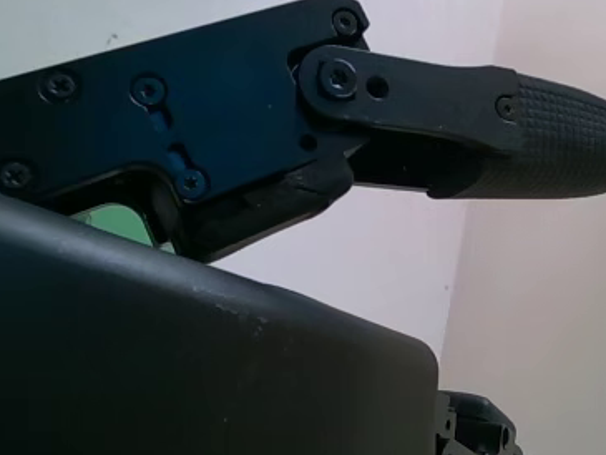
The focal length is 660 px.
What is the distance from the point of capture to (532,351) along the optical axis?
63.4 cm

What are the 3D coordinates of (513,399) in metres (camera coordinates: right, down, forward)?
(0.205, 0.167, 0.624)

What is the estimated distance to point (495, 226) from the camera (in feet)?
2.222

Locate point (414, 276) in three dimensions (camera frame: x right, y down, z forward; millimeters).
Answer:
(90, 39, 524)

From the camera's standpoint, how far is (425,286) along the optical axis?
0.550 m

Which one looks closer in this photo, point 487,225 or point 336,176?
point 336,176

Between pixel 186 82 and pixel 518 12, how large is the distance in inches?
32.90

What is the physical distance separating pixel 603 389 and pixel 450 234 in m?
0.216

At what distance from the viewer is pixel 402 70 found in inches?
3.61

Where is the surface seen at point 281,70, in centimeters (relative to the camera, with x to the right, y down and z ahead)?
(-0.3, -2.2, 9.0)

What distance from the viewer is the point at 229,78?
0.088 meters

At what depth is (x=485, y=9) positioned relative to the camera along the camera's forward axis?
682 mm

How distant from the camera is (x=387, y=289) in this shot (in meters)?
0.473

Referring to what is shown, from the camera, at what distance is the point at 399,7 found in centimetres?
47.0

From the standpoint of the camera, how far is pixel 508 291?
2.147 feet

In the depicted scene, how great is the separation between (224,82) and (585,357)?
0.629 m

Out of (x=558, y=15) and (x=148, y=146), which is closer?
(x=148, y=146)

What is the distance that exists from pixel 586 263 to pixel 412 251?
251 mm

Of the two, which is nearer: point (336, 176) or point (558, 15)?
point (336, 176)

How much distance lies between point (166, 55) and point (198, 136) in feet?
0.038
